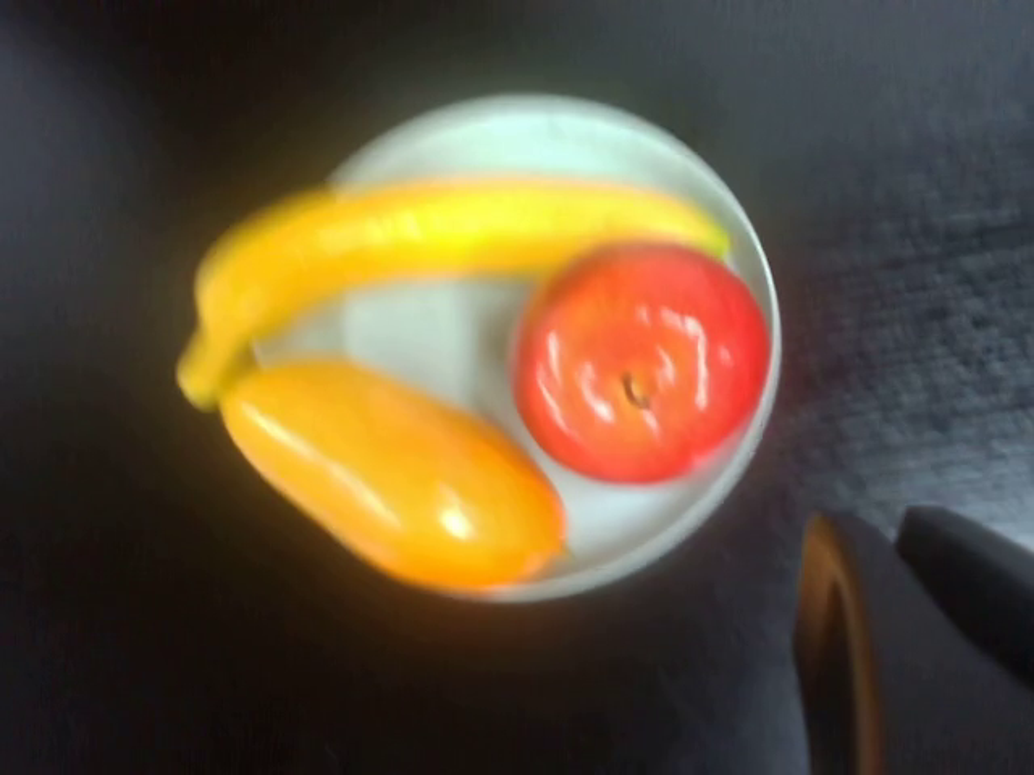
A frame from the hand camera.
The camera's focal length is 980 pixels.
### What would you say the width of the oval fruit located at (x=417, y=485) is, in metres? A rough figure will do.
0.06

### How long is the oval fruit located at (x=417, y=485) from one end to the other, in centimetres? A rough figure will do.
12

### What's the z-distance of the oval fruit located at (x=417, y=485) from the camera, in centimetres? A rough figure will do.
30

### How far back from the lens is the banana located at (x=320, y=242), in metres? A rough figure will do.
0.33

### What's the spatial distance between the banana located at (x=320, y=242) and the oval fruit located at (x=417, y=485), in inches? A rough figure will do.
4

